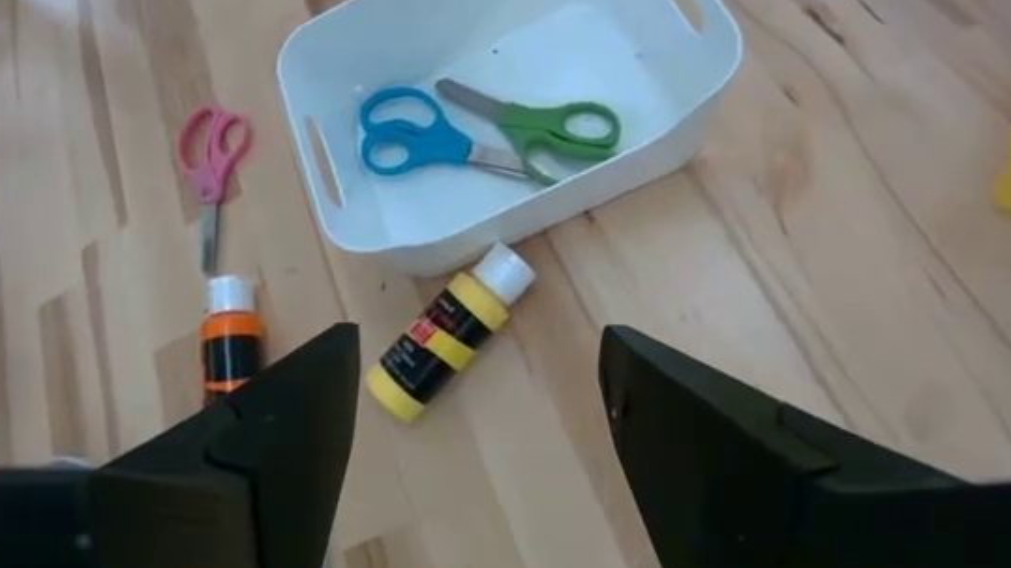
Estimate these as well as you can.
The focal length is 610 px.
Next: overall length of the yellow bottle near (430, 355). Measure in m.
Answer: About 0.099 m.
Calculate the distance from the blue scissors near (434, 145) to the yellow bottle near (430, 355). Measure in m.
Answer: About 0.126 m.
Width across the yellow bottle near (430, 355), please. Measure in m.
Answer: About 0.031 m.
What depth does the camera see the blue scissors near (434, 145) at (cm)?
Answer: About 35.6 cm.
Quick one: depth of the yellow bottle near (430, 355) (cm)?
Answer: About 29.8 cm.
